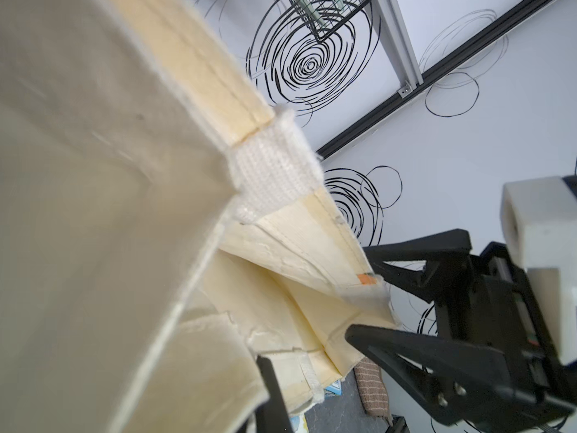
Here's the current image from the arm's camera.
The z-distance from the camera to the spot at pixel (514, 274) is 0.20 m.
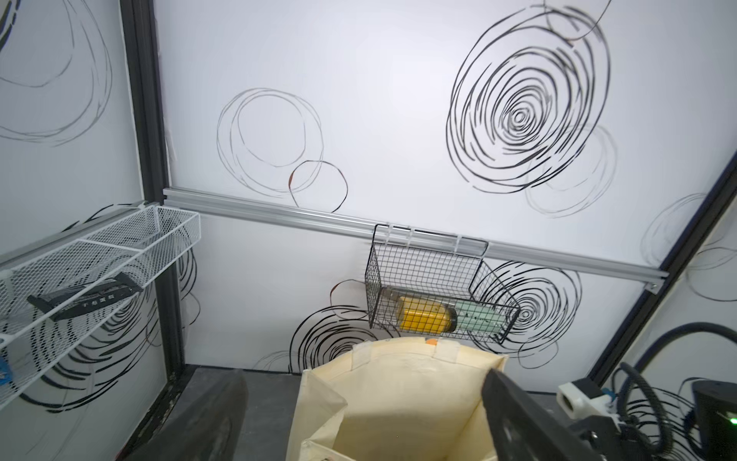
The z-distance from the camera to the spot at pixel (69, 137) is 0.34 m.
